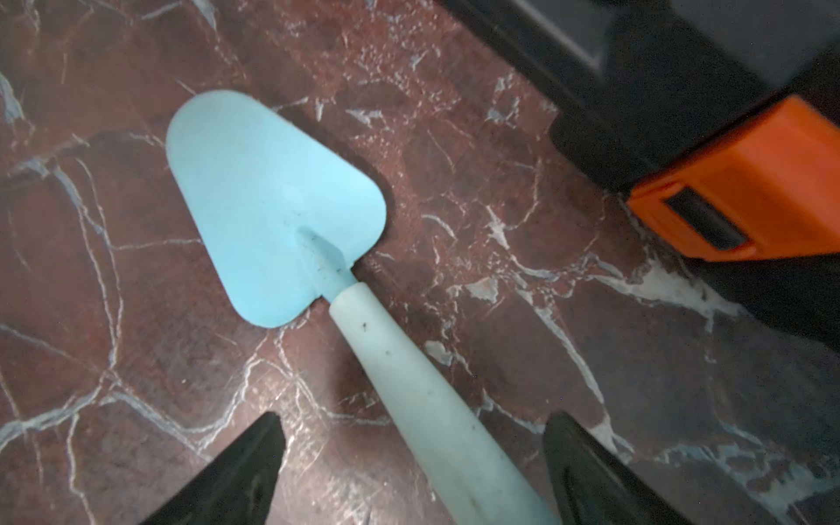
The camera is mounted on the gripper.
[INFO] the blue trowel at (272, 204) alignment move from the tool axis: Left by 63 mm, then up by 50 mm
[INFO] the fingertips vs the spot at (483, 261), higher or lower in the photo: Lower
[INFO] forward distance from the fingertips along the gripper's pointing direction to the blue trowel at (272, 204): 63 mm
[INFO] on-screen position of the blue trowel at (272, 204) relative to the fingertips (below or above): Above
